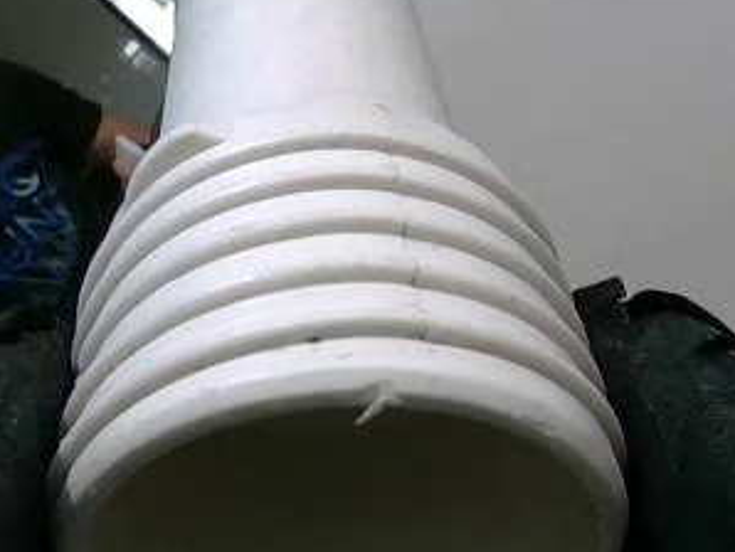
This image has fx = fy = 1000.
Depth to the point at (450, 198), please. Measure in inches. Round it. 3 in
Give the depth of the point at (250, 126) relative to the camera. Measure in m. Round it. 0.08 m
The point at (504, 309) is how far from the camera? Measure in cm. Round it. 8 cm
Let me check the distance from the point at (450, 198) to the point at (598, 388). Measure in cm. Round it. 2 cm
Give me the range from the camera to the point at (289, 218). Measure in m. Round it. 0.07 m
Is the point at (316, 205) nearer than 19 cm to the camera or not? Yes
